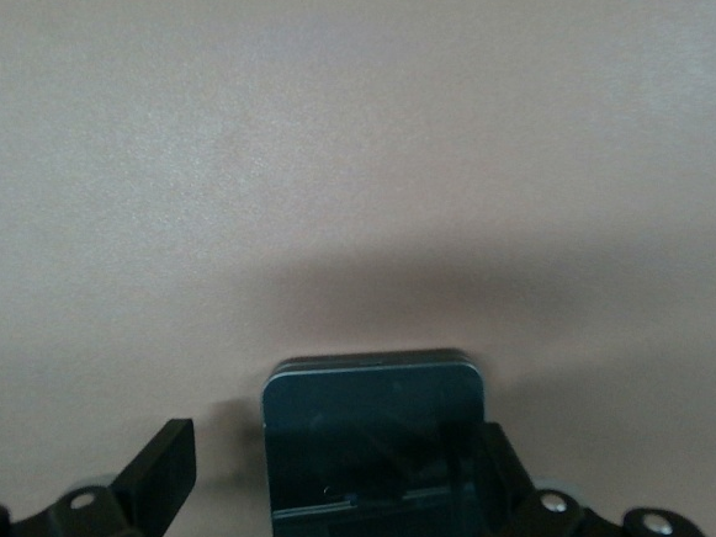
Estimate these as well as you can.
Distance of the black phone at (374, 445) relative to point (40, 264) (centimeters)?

~13.1 centimeters

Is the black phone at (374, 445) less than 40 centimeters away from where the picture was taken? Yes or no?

yes

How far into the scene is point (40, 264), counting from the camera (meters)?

Its depth is about 0.167 meters.

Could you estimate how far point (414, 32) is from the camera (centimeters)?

The camera is 16.0 centimeters from point (414, 32).

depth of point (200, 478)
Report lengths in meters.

The camera is 0.173 meters from point (200, 478).

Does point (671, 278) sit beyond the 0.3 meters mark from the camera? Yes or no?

no

